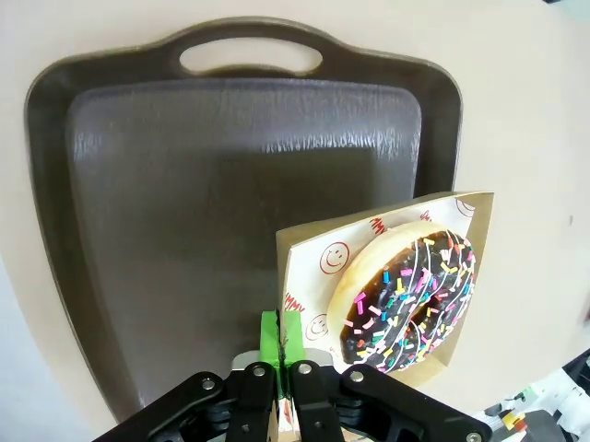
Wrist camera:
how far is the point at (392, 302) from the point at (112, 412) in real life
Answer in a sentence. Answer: The distance separating the point at (112, 412) and the point at (392, 302) is roughly 27.9 centimeters.
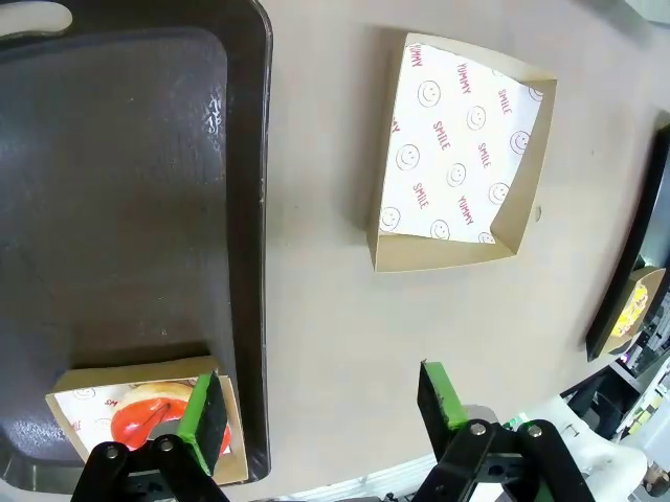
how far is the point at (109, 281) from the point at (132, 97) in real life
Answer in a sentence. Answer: The distance separating the point at (132, 97) and the point at (109, 281) is roughly 11.0 centimeters.
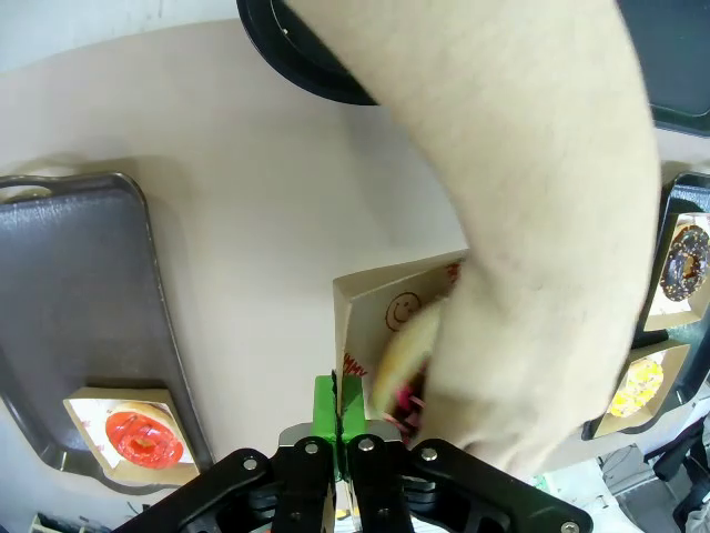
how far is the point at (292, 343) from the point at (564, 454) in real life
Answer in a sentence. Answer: The distance separating the point at (564, 454) and the point at (292, 343) is roughly 47.6 centimeters.
